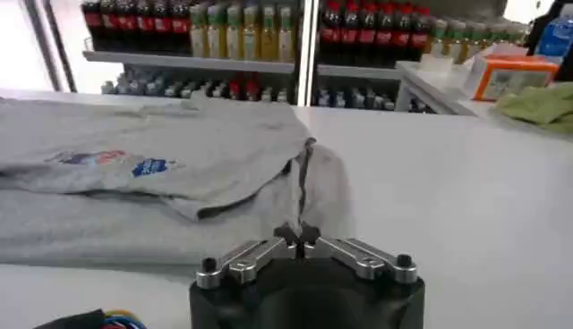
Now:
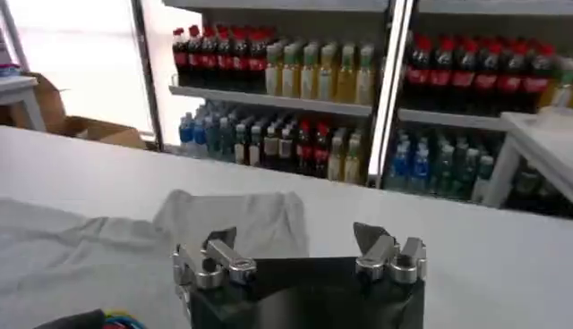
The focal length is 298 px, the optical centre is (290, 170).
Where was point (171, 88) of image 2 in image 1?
[86, 53]
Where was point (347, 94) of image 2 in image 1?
[271, 53]
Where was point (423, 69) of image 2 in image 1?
[335, 28]
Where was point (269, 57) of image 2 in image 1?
[193, 18]
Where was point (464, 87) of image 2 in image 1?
[368, 43]
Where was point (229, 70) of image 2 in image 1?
[151, 32]
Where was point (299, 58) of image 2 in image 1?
[223, 19]
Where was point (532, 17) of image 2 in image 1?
out of view
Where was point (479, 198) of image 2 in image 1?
hidden
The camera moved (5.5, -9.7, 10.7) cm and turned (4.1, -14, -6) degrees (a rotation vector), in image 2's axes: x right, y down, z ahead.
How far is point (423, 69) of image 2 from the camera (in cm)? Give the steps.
Same point in image 1: (335, 28)
Lens distortion: small
Corrected for the turn = (335, 28) rotated by (-4.1, 14, 6) degrees = (426, 53)
Parallax in y = 53 − 69 = -16 px
Pixels from centre = 53 − 170 = -117 px
Depth = (focal length × move down − pixels from centre × move ahead) / parallax = (298 × (-9.7) − (-117) × 10.7) / (-16) = (-2890.6 − (-1251.9)) / (-16) = -1638.7 / (-16) = 102.4 cm
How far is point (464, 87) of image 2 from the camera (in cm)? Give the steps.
Same point in image 1: (368, 43)
Lens distortion: small
Corrected for the turn = (368, 43) rotated by (-4.1, 14, 6) degrees = (463, 69)
Parallax in y = 69 − 87 = -18 px
Pixels from centre = 69 − 170 = -101 px
Depth = (focal length × move down − pixels from centre × move ahead) / parallax = (298 × (-9.7) − (-101) × 10.7) / (-18) = (-2890.6 − (-1080.7)) / (-18) = -1809.9 / (-18) = 100.6 cm
